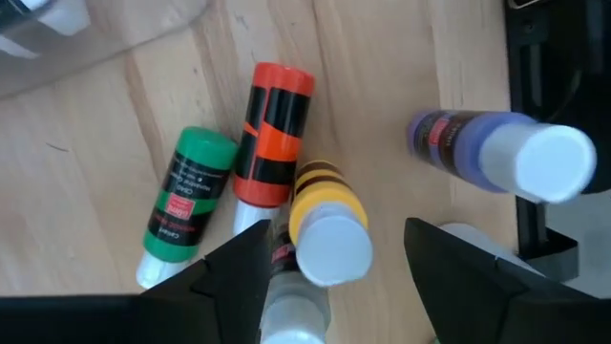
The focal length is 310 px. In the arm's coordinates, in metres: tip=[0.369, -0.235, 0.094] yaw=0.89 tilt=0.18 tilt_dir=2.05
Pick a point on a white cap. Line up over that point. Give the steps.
White cap: at (325, 225)
Going straight down, the gripper lands at: (336, 229)
Offset right in the image ≈ -0.004 m
Offset up in the image ≈ 0.003 m
Image right, in the arm's axes = (cos(yaw), sin(yaw)) = (cos(0.89), sin(0.89)) = (0.629, 0.777)
Image up, in the arm's axes = (-sin(yaw), cos(yaw)) = (-0.777, 0.629)
Move = offset right × image right + offset up × image up = -0.004 × (0.629, 0.777) + 0.003 × (-0.777, 0.629) = (-0.005, -0.001) m
Goal = tip + move = (0.369, -0.235) + (-0.005, -0.001) = (0.364, -0.236) m
Distance to move = √((-0.005)² + (-0.001)²) = 0.005 m
Lined up before moving (within 0.02 m)? 0.005 < 0.02, so yes
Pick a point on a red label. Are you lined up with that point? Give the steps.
Red label: at (181, 204)
Going straight down, the gripper lands at: (336, 229)
Offset right in the image ≈ -0.074 m
Offset up in the image ≈ -0.006 m, after correcting for the viewing angle (in raw pixels, the point is above the landing spot)
Image right, in the arm's axes = (cos(yaw), sin(yaw)) = (cos(0.89), sin(0.89)) = (0.629, 0.777)
Image up, in the arm's axes = (-sin(yaw), cos(yaw)) = (-0.777, 0.629)
Move = offset right × image right + offset up × image up = -0.074 × (0.629, 0.777) + (-0.006) × (-0.777, 0.629) = (-0.042, -0.061) m
Goal = tip + move = (0.369, -0.235) + (-0.042, -0.061) = (0.327, -0.296) m
Distance to move = √((-0.042)² + (-0.061)²) = 0.074 m
Lined up (within 0.02 m)? 0.074 ≥ 0.02, so no
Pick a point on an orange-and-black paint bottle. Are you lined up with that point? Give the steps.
Orange-and-black paint bottle: at (272, 134)
Going straight down, the gripper lands at: (336, 229)
Offset right in the image ≈ -0.024 m
Offset up in the image ≈ 0.031 m
Image right, in the arm's axes = (cos(yaw), sin(yaw)) = (cos(0.89), sin(0.89)) = (0.629, 0.777)
Image up, in the arm's axes = (-sin(yaw), cos(yaw)) = (-0.777, 0.629)
Move = offset right × image right + offset up × image up = -0.024 × (0.629, 0.777) + 0.031 × (-0.777, 0.629) = (-0.039, 0.001) m
Goal = tip + move = (0.369, -0.235) + (-0.039, 0.001) = (0.330, -0.234) m
Distance to move = √((-0.039)² + 0.001²) = 0.039 m
Lined up (within 0.02 m)? 0.039 ≥ 0.02, so no
